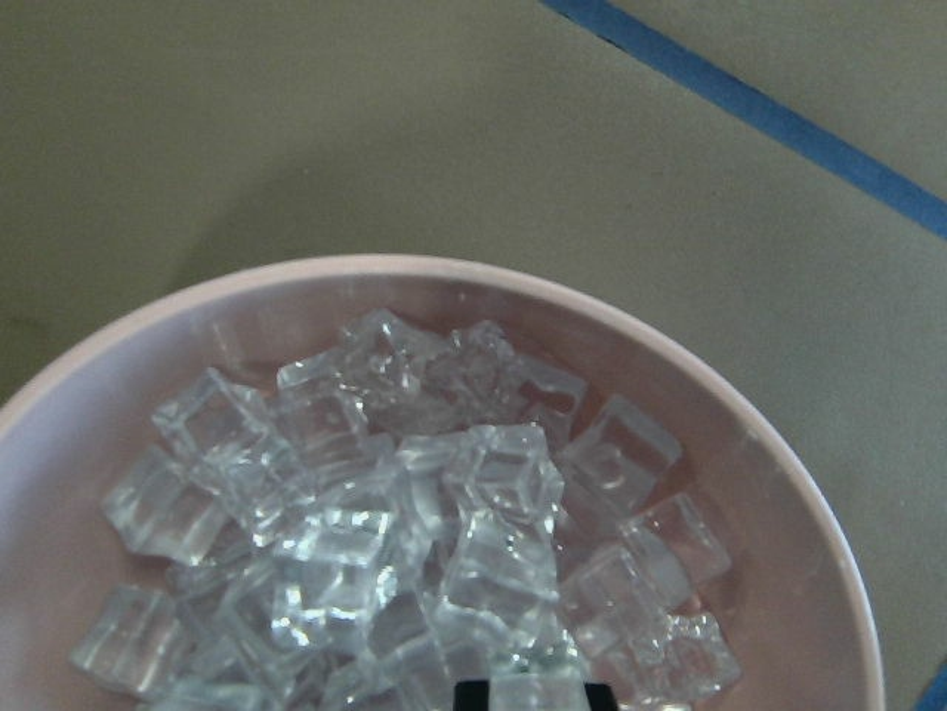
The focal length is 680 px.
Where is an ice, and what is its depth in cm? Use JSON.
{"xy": [166, 517], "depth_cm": 18.2}
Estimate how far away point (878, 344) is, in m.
0.23
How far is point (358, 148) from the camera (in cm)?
21.8
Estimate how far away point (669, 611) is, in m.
0.18
